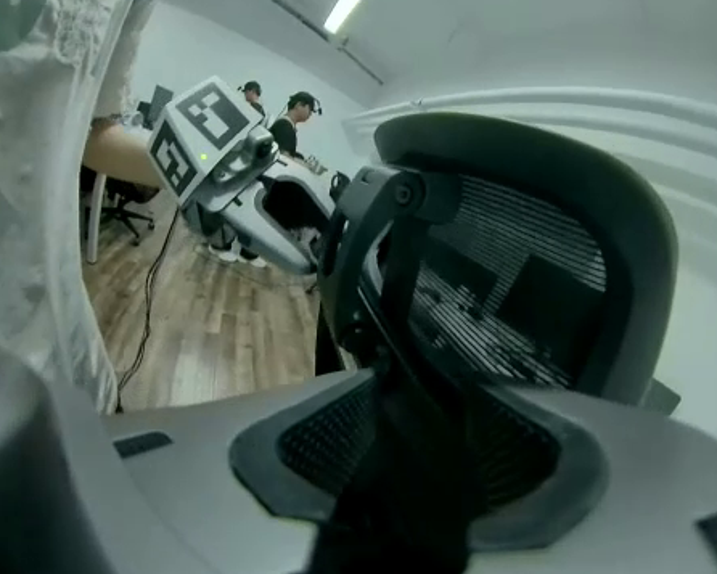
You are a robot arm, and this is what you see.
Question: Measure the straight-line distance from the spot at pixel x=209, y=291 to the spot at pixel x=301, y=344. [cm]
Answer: It's about 78.7 centimeters.

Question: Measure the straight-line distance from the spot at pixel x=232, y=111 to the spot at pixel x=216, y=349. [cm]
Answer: It's about 145.3 centimeters.

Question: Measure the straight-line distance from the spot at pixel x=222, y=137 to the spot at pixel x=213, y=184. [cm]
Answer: It's about 4.0 centimeters.

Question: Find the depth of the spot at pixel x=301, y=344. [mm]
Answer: Roughly 1714 millimeters.

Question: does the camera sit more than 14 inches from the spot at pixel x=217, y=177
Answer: No.

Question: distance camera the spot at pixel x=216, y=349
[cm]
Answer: It's 134.8 centimeters away.

